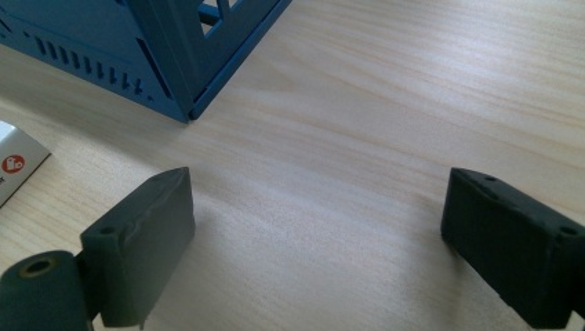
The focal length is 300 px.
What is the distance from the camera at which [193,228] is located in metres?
0.10

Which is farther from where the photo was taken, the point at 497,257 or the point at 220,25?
the point at 220,25

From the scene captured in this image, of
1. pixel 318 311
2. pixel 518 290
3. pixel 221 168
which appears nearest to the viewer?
pixel 518 290

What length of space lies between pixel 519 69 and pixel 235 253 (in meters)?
0.15

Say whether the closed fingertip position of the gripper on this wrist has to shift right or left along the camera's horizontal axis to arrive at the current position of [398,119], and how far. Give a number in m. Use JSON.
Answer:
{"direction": "right", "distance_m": 0.035}

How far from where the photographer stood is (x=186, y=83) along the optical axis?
0.365ft

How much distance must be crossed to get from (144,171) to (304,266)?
0.07 meters

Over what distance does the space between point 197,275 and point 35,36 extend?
116mm

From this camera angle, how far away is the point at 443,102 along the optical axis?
0.13 meters

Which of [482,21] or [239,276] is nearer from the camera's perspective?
[239,276]

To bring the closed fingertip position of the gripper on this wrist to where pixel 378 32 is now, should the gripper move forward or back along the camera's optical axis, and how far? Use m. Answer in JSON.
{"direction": "forward", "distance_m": 0.036}

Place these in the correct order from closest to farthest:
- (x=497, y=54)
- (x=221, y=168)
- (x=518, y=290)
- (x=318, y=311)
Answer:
(x=518, y=290) → (x=318, y=311) → (x=221, y=168) → (x=497, y=54)

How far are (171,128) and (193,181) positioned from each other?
0.086 feet

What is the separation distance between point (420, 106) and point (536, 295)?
3.31 inches

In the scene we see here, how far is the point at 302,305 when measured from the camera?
8.9 cm

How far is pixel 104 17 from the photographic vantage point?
8.8 centimetres

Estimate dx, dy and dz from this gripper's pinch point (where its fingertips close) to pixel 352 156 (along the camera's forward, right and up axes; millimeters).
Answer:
(2, 14, 10)

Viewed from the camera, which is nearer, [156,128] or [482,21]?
[156,128]

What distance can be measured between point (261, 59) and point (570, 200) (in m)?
0.13

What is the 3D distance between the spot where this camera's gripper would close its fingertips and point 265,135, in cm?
2.7

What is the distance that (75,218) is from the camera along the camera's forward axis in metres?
0.10

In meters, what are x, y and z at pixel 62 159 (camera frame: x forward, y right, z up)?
(0.112, -0.087, 0.002)

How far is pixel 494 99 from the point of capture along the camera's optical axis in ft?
0.42

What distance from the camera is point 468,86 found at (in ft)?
0.43

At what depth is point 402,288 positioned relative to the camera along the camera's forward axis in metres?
0.09

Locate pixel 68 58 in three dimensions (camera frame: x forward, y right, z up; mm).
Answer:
(122, -92, 44)

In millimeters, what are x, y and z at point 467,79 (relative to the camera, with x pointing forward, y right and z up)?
(134, 79, 39)
